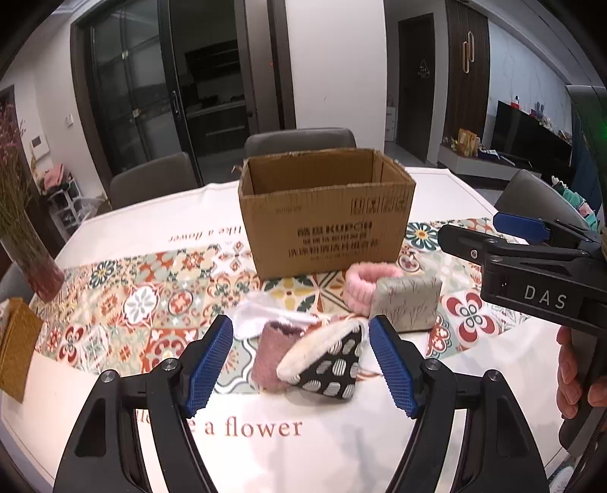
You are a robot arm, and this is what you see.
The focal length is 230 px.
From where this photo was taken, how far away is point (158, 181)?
approx. 662 mm
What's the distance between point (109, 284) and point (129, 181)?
approx. 465 mm
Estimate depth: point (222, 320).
approx. 111 mm
